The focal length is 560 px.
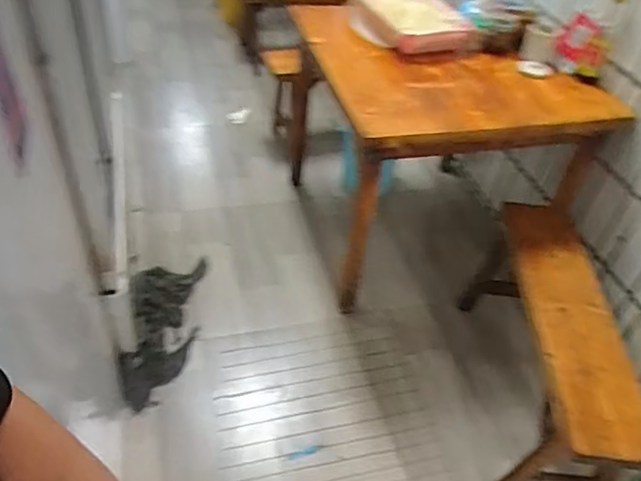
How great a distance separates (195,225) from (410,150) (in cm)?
92.1

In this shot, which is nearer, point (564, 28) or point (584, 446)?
point (584, 446)

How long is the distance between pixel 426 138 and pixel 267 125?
130.0 centimetres

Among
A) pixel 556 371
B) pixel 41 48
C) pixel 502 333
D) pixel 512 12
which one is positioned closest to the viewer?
pixel 41 48

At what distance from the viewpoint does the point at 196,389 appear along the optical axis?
5.155 feet

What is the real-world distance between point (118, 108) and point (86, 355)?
3.135 ft

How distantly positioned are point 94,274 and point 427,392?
97.2 centimetres

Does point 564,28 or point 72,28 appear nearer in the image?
point 72,28

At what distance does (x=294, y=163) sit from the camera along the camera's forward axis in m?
2.395

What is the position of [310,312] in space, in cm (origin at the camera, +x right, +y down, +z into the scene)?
(-3.1, 22.9, 177.9)

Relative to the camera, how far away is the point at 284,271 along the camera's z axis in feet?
6.290

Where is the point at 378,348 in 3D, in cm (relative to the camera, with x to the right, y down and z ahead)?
(17.9, 33.3, 172.6)

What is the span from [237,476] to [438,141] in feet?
3.213

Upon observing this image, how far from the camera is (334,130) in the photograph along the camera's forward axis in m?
2.346

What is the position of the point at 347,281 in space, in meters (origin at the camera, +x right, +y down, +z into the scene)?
(0.088, 0.137, 1.850)

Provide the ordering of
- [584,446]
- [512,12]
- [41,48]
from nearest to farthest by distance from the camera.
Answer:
[41,48], [584,446], [512,12]

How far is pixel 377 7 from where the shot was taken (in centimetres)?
195.0

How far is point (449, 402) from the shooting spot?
1615mm

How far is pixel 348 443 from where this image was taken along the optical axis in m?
1.494

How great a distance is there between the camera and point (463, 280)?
6.118 ft

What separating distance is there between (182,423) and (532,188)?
1.543 meters

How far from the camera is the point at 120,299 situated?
56.23 inches

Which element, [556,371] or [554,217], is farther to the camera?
[554,217]
